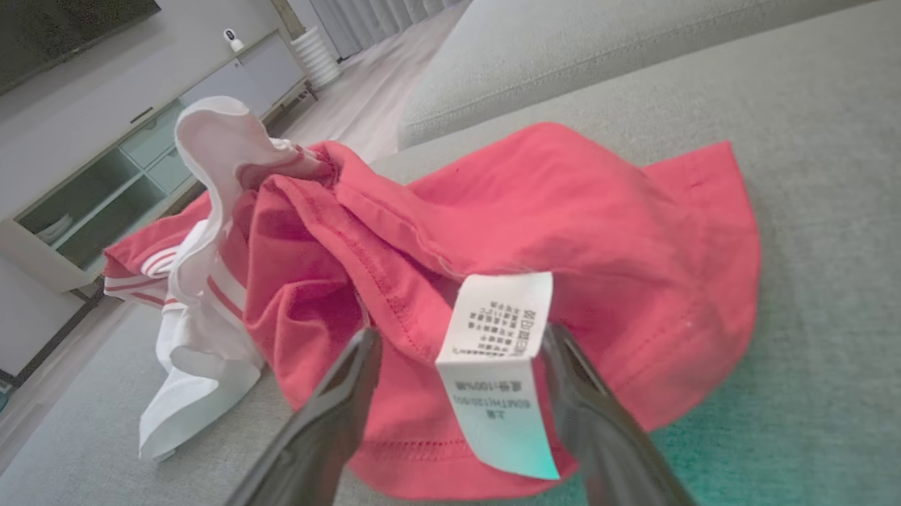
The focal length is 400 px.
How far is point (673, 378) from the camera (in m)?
0.092
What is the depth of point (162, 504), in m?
0.191
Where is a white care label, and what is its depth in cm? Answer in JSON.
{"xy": [496, 372], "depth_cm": 9.8}
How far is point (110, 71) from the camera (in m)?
1.993
